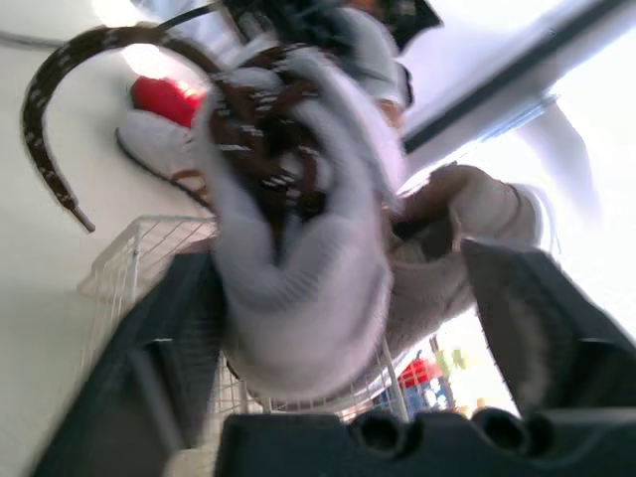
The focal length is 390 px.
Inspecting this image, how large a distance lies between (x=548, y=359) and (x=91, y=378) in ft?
0.258

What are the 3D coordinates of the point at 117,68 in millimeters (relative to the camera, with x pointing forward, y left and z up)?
(450, 236, 198)

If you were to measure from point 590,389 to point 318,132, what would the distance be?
0.219 ft

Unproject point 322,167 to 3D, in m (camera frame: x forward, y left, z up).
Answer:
(0.075, -0.001, 0.014)

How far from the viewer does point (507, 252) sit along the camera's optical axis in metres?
0.084

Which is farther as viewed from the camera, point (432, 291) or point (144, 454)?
point (432, 291)

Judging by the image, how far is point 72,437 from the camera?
0.052 m

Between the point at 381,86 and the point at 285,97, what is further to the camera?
the point at 381,86

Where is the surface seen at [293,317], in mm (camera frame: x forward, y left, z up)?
(70, 5, -15)

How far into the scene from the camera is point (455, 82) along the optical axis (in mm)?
1022

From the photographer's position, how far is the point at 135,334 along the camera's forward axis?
6.6 cm

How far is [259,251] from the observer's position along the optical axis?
75mm

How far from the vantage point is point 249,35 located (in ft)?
0.594

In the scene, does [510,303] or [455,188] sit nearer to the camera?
[510,303]

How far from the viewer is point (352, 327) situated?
0.252 feet

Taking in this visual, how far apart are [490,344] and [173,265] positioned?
7.3 centimetres

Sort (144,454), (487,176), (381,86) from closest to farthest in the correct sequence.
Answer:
(144,454) → (381,86) → (487,176)

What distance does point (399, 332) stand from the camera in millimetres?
264

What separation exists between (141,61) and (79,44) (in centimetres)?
44.9

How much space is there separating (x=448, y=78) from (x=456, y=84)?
2.9 centimetres

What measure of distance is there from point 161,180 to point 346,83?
0.386m

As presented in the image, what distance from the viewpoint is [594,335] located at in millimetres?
63

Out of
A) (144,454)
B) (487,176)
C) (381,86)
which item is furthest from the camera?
(487,176)
